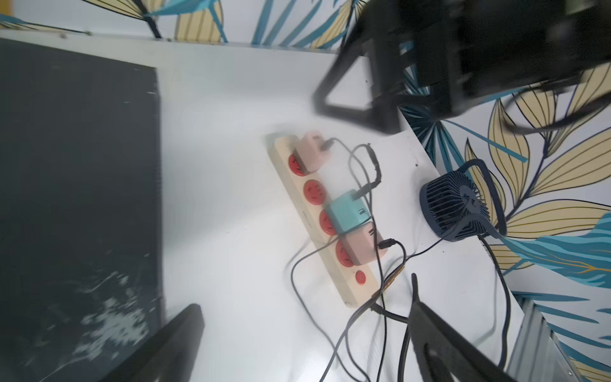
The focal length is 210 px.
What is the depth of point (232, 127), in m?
0.32
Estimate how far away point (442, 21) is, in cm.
10.5
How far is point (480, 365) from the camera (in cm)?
6.1
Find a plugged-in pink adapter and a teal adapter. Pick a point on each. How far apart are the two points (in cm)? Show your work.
Plugged-in pink adapter: pixel (357, 240), depth ≈ 26.9 cm
Teal adapter: pixel (347, 211), depth ≈ 27.2 cm
Offset in the image plane ≈ 3.6 cm
Depth offset = 27.2 − 26.9 = 0.3 cm
Distance = √(offset in the image plane² + depth offset²) = √(3.6² + 0.3²) = 3.6 cm
